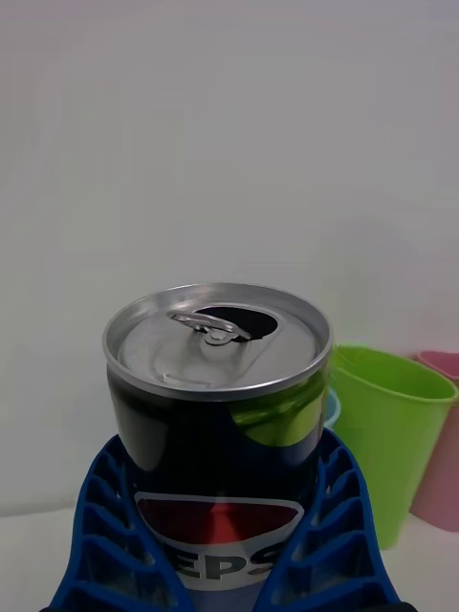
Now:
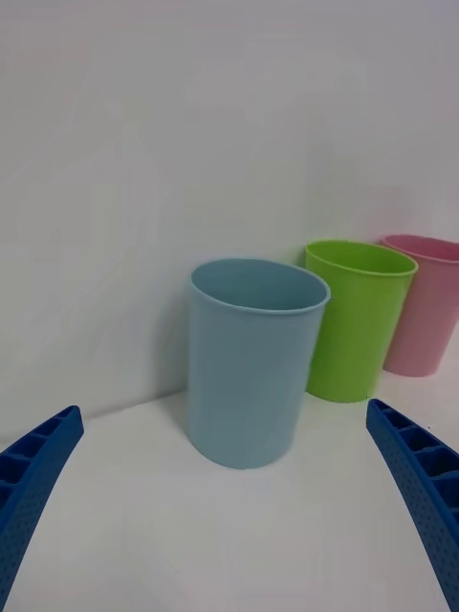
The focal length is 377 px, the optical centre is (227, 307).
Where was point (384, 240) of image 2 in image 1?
[420, 356]
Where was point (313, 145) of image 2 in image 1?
[343, 243]
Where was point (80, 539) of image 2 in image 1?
out of view
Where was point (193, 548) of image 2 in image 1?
out of view
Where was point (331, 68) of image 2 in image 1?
[369, 169]
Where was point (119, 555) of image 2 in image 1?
out of view
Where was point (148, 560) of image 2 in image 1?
out of view
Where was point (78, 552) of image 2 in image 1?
out of view
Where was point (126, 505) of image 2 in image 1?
out of view
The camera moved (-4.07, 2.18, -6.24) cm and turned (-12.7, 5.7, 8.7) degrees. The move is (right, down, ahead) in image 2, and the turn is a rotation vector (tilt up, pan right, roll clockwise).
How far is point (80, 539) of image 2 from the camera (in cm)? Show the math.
In image 1: out of view, so can't triangulate
Estimated depth ≈ 37.3 cm
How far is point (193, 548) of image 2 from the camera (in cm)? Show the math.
In image 1: out of view, so can't triangulate
Estimated depth ≈ 37.2 cm
